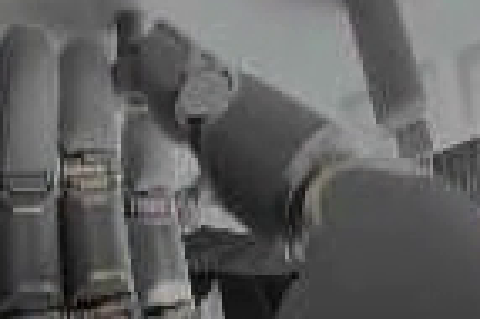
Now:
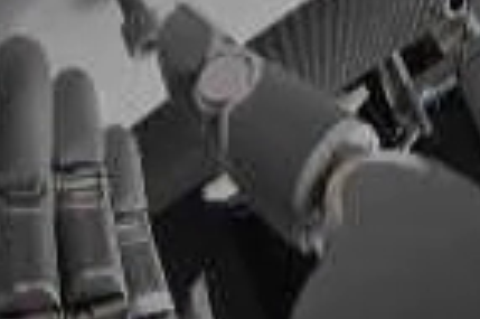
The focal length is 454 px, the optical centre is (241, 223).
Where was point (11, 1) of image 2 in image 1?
out of view
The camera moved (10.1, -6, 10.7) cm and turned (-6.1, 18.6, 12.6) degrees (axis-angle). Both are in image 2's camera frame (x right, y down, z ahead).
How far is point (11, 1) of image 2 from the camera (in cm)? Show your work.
Same point in image 1: out of view, so can't triangulate
Depth ≈ 11.5 cm
